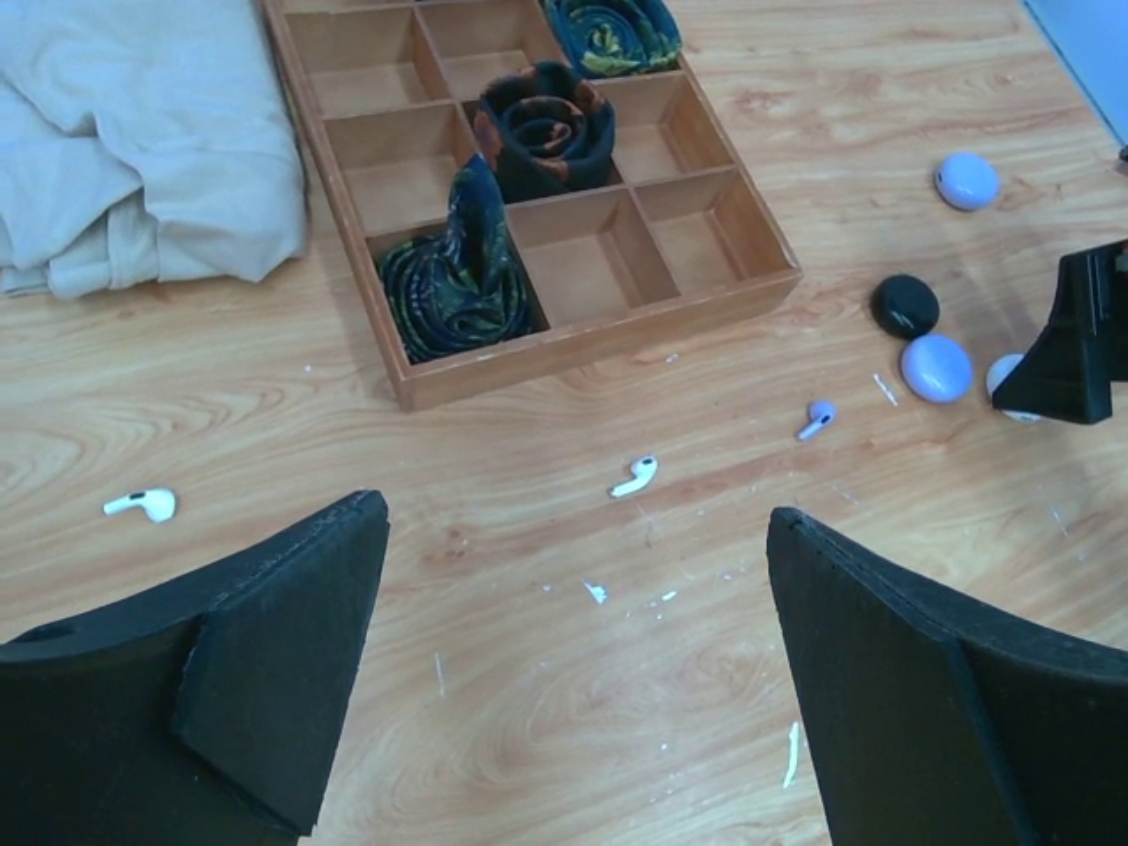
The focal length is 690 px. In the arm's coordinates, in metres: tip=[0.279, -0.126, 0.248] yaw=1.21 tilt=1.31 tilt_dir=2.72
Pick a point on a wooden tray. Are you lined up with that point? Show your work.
Wooden tray: at (596, 251)
Going straight down, the gripper lands at: (484, 645)
Offset right in the picture ≈ 0.055 m
Offset up in the picture ≈ 0.255 m
Picture right, in the arm's axes = (cos(yaw), sin(yaw)) = (cos(1.21), sin(1.21)) = (0.353, 0.936)
Picture up, in the arm's axes = (-sin(yaw), cos(yaw)) = (-0.936, 0.353)
Move = offset right × picture right + offset up × picture up = 0.055 × (0.353, 0.936) + 0.255 × (-0.936, 0.353) = (-0.219, 0.141) m
Goal = tip + move = (0.279, -0.126) + (-0.219, 0.141) = (0.060, 0.015) m
Length of the move = √((-0.219)² + 0.141²) = 0.260 m
Lined up (within 0.02 m)? 0.260 ≥ 0.02, so no
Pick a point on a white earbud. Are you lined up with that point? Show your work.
White earbud: at (159, 501)
Going straight down, the gripper lands at: (484, 645)
Offset right in the picture ≈ -0.168 m
Offset up in the picture ≈ 0.061 m
Picture right, in the arm's axes = (cos(yaw), sin(yaw)) = (cos(1.21), sin(1.21)) = (0.353, 0.936)
Picture up, in the arm's axes = (-sin(yaw), cos(yaw)) = (-0.936, 0.353)
Move = offset right × picture right + offset up × picture up = -0.168 × (0.353, 0.936) + 0.061 × (-0.936, 0.353) = (-0.116, -0.136) m
Goal = tip + move = (0.279, -0.126) + (-0.116, -0.136) = (0.163, -0.262) m
Length of the move = √((-0.116)² + (-0.136)²) = 0.179 m
Lined up (within 0.02 m)? 0.179 ≥ 0.02, so no
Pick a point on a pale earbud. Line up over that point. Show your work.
Pale earbud: at (820, 413)
Going straight down, the gripper lands at: (484, 645)
Offset right in the picture ≈ 0.204 m
Offset up in the picture ≈ 0.153 m
Picture right, in the arm's axes = (cos(yaw), sin(yaw)) = (cos(1.21), sin(1.21)) = (0.353, 0.936)
Picture up, in the arm's axes = (-sin(yaw), cos(yaw)) = (-0.936, 0.353)
Move = offset right × picture right + offset up × picture up = 0.204 × (0.353, 0.936) + 0.153 × (-0.936, 0.353) = (-0.071, 0.245) m
Goal = tip + move = (0.279, -0.126) + (-0.071, 0.245) = (0.208, 0.119) m
Length of the move = √((-0.071)² + 0.245²) = 0.255 m
Lined up before the move (within 0.02 m)? 0.255 ≥ 0.02, so no
